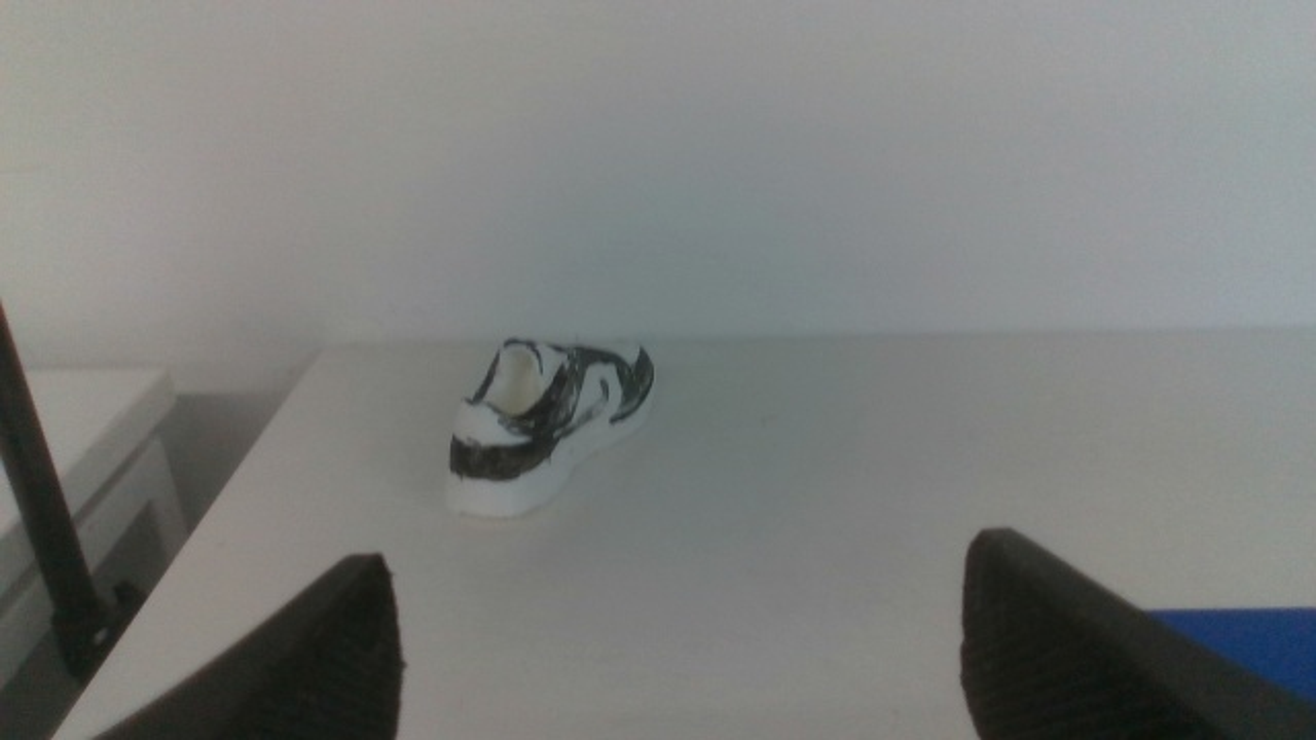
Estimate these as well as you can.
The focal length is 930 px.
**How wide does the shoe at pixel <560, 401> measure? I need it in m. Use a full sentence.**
A gripper closing on the shoe at pixel <560, 401> needs an opening of about 0.081 m.

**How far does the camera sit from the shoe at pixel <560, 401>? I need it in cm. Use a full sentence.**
Measured from the camera, the shoe at pixel <560, 401> is 48.4 cm away.

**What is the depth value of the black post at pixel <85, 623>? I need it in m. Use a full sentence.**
The depth of the black post at pixel <85, 623> is 0.472 m.

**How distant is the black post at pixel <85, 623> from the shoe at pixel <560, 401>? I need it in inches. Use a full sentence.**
A straight line from the shoe at pixel <560, 401> to the black post at pixel <85, 623> would be 10.4 in long.

